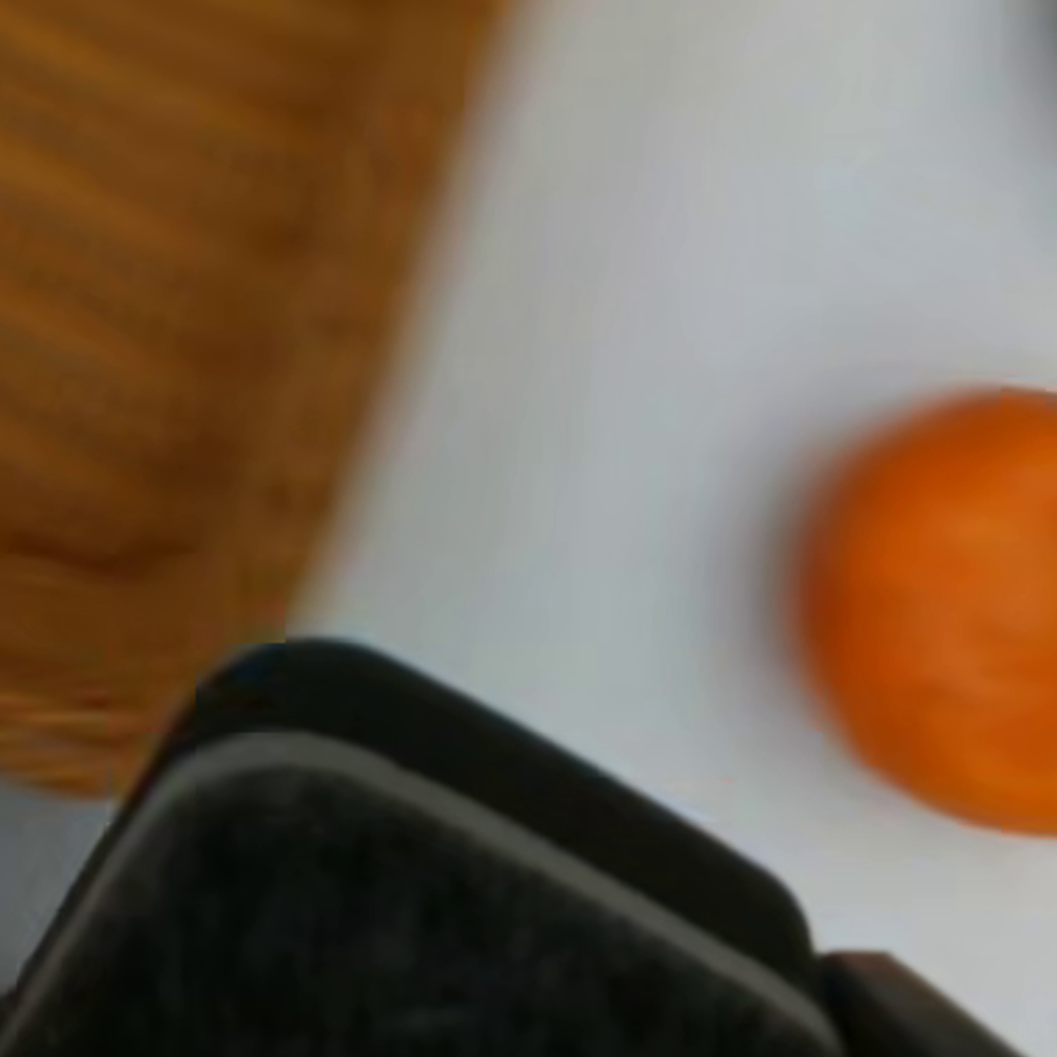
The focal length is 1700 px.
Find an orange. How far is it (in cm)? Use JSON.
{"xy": [996, 613], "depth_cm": 24.3}
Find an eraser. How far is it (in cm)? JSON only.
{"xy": [401, 1047], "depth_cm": 9.4}
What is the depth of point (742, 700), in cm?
27.6
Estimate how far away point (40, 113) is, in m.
0.289
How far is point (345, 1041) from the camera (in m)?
0.094
